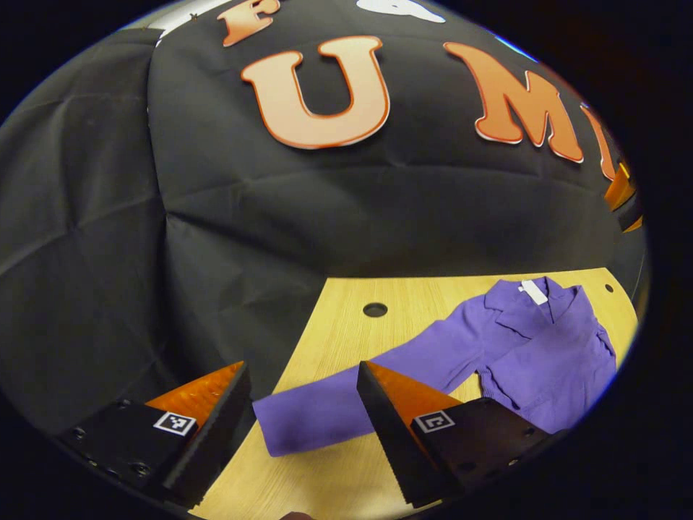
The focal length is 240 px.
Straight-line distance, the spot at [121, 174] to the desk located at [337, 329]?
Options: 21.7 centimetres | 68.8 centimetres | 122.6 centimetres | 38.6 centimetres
68.8 centimetres
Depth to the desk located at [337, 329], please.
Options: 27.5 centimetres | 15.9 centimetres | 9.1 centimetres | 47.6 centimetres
47.6 centimetres
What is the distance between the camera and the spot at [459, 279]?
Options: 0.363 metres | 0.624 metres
0.624 metres
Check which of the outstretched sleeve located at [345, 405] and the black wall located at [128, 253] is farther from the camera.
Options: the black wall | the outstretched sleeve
the black wall
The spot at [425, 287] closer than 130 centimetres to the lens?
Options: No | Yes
Yes
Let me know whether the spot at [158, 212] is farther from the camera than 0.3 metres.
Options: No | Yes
Yes
